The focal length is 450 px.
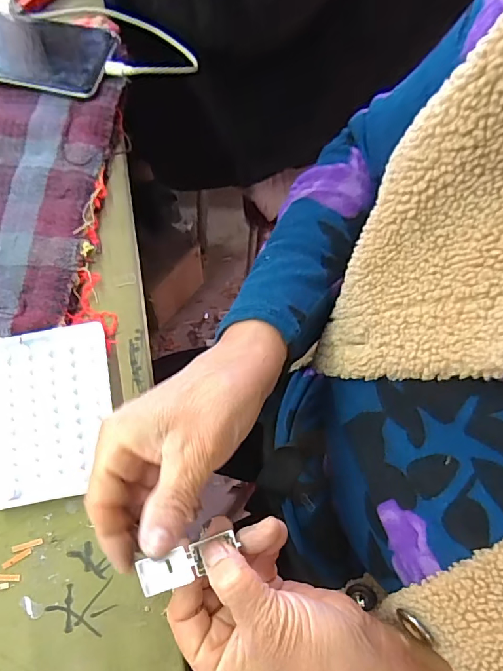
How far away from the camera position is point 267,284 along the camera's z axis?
0.929ft

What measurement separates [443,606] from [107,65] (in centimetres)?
50.2

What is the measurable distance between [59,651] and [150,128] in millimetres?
661

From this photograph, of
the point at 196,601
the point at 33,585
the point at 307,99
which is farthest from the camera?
the point at 307,99

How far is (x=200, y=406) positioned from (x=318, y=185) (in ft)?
0.624

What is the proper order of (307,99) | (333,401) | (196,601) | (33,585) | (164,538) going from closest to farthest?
1. (164,538)
2. (196,601)
3. (33,585)
4. (333,401)
5. (307,99)

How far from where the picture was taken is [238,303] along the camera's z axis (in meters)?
0.279

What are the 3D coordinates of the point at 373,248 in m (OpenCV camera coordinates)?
(0.061, -0.036, 0.274)

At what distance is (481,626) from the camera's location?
194 mm

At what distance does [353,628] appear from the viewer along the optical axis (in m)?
0.201

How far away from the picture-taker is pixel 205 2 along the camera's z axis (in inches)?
22.98

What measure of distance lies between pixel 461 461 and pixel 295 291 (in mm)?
130

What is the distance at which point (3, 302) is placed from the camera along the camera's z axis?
355 mm

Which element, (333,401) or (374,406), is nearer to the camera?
(374,406)

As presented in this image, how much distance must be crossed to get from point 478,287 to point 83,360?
0.252 m

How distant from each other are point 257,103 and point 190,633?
2.279 feet

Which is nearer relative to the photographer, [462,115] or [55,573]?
[462,115]

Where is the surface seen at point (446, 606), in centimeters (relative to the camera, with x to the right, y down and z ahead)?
(9.7, 13.5, 20.4)

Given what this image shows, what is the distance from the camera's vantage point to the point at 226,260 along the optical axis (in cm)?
140.8

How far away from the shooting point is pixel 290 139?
0.802 m

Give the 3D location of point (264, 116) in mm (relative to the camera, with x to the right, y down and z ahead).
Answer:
(7, -269, 760)

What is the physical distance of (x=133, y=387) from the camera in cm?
33.6
